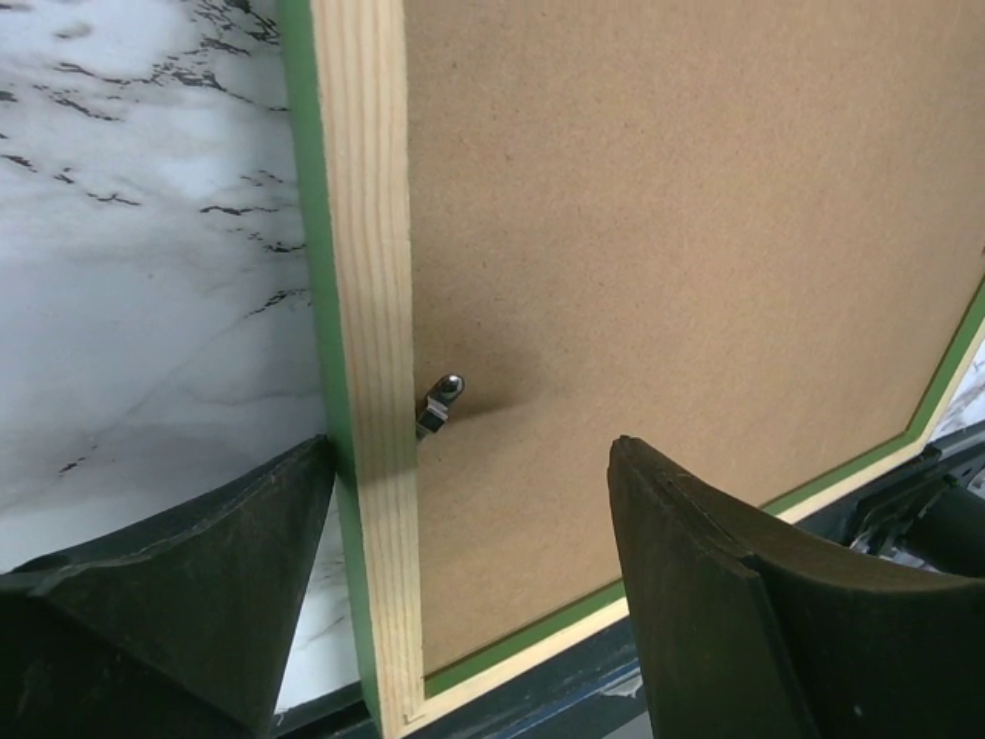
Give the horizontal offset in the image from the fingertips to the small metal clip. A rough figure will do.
Left: 1 centimetre
